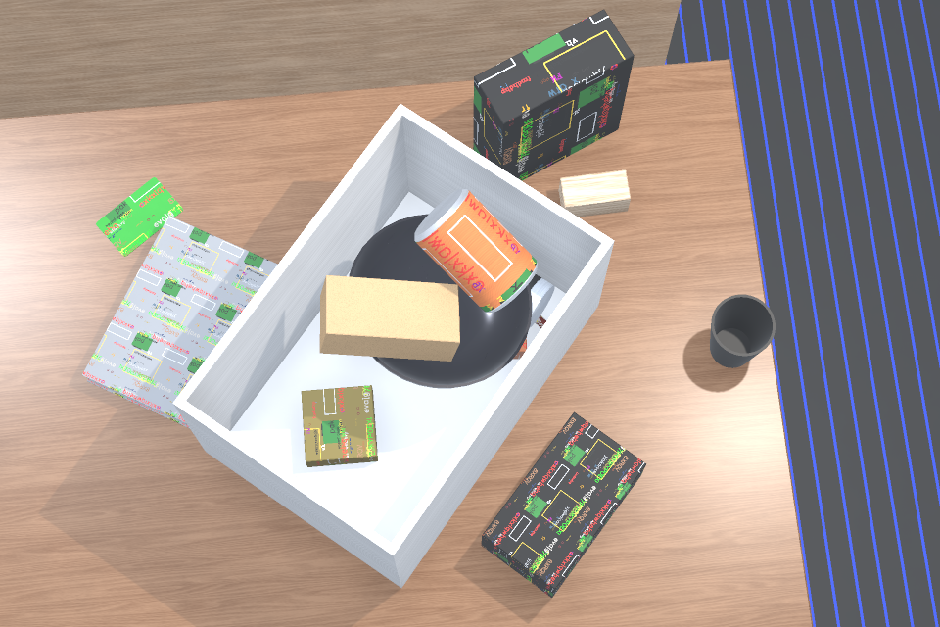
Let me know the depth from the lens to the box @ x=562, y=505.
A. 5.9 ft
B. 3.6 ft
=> A.
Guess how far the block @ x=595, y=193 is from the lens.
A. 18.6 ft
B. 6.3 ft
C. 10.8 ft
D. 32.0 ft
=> B.
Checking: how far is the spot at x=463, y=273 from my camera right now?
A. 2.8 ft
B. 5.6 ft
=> B.
